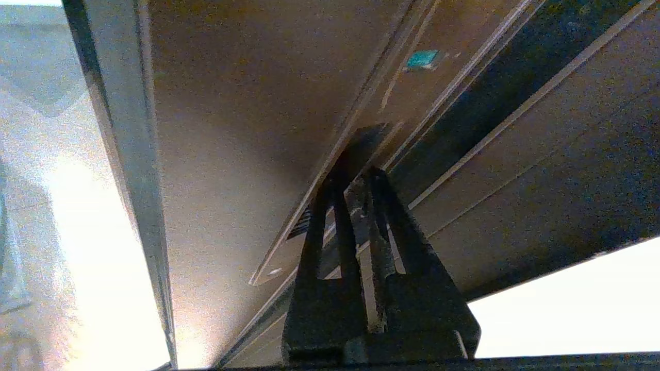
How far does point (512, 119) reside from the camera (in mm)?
103

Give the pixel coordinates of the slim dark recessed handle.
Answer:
[368,139]
